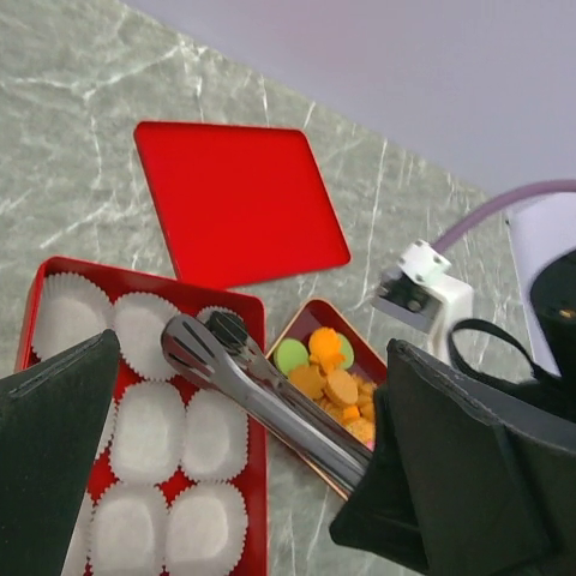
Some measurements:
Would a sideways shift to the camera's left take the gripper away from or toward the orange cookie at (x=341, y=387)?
away from
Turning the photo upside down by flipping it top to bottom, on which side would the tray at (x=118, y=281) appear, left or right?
left
